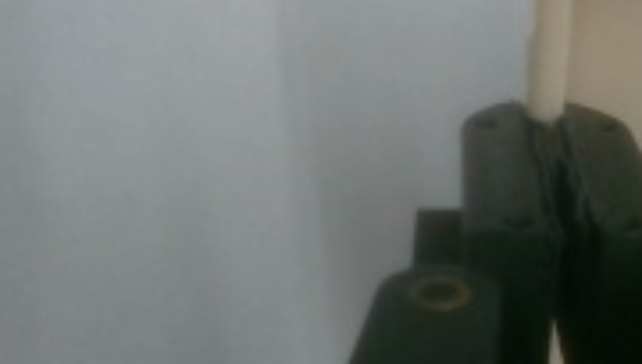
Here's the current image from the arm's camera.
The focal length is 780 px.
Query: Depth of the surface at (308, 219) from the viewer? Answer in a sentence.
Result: Relative to the camera, the surface at (308, 219) sits at a depth of 16.1 cm.
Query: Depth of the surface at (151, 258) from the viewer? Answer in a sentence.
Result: Relative to the camera, the surface at (151, 258) sits at a depth of 15.6 cm.
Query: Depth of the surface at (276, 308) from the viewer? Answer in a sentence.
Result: Relative to the camera, the surface at (276, 308) sits at a depth of 15.8 cm.
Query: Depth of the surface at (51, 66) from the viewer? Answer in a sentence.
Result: Relative to the camera, the surface at (51, 66) sits at a depth of 15.7 cm.
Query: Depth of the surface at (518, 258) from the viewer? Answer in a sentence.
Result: Relative to the camera, the surface at (518, 258) sits at a depth of 7.0 cm.
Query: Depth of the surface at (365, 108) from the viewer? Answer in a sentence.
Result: Relative to the camera, the surface at (365, 108) sits at a depth of 16.5 cm.
